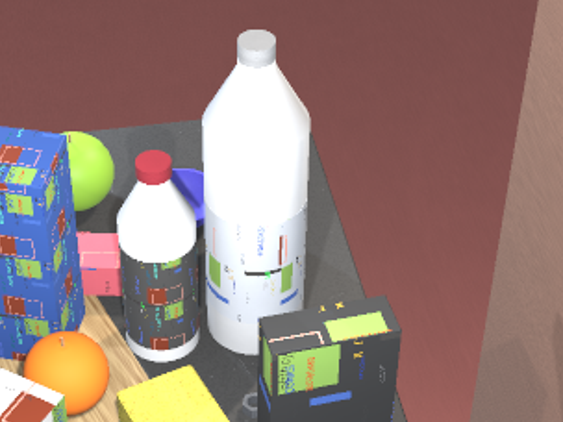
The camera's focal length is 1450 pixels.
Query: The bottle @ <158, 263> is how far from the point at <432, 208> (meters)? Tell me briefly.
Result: Close to 1.3 m.
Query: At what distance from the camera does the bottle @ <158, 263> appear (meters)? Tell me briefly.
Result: 1.2 m, roughly.
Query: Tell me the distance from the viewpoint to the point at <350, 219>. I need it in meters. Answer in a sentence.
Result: The camera is 2.4 m from the point at <350, 219>.
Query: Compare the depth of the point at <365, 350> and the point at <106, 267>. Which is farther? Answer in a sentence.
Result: The point at <106, 267> is more distant.
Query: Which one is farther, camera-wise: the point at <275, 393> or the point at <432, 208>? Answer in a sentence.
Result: I think the point at <432, 208>.
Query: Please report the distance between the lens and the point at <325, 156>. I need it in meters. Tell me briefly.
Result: 2.6 m, roughly.
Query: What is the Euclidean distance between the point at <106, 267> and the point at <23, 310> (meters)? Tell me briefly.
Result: approx 0.1 m
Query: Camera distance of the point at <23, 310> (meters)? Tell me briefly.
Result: Estimated at 1.2 m.
